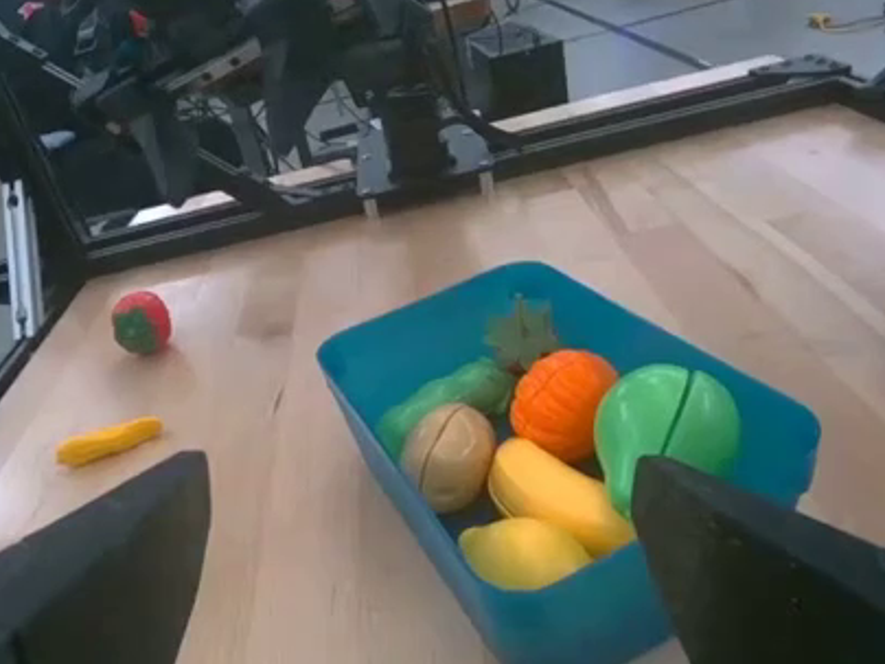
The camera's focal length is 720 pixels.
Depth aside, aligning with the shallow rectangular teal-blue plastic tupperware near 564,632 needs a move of 5.0 cm right and 9.1 cm down.
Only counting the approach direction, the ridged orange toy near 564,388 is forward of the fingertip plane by 19.4 cm.
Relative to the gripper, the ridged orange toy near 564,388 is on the right.
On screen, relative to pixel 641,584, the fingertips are higher.
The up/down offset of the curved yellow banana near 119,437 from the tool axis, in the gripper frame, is 13.5 cm down.
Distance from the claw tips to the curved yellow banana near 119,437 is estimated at 37.1 cm.
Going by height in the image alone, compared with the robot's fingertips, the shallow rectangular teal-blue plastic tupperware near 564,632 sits lower.
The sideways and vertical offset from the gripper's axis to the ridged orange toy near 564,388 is 7.7 cm right and 5.9 cm down.
